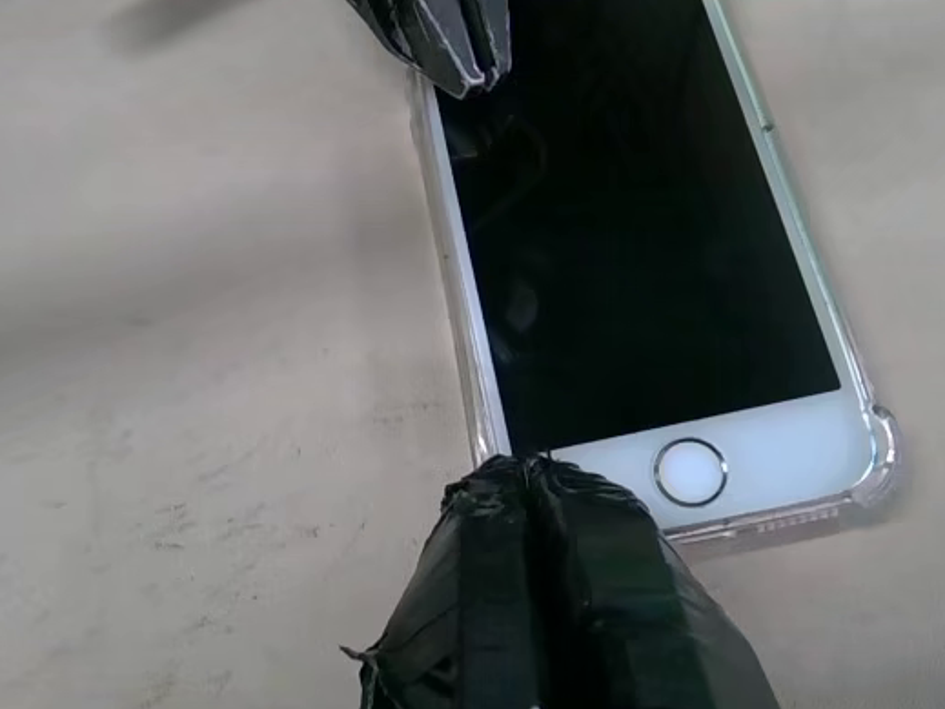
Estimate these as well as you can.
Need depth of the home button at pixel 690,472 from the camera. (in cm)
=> roughly 10.5 centimeters
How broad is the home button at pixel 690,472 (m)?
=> roughly 0.010 meters
